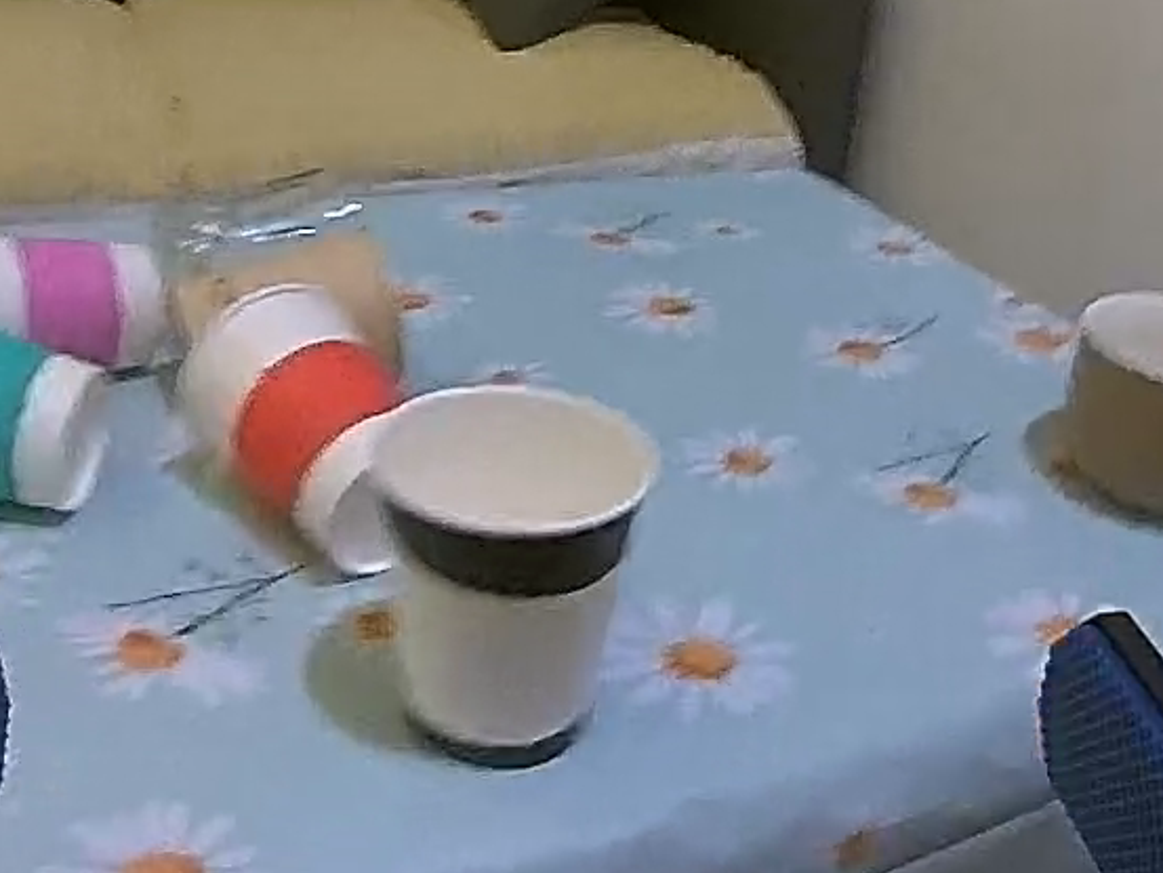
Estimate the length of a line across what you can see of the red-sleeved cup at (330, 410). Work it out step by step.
True span ≈ 6.4 cm
Opposite edges: (250, 491), (381, 360)
Span in the image = √((381 − 250)² + (491 − 360)²) = 185 px
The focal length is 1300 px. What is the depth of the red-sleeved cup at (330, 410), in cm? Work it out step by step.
Distance = focal length × true span / span in the image = 1300 × 6.4 / 185 = 45.0 cm
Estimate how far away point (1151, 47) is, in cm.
93.6
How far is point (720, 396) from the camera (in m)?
0.58
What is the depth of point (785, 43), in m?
1.26
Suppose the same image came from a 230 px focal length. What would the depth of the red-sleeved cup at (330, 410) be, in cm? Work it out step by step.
Distance = focal length × true span / span in the image = 230 × 6.4 / 185 = 8.0 cm
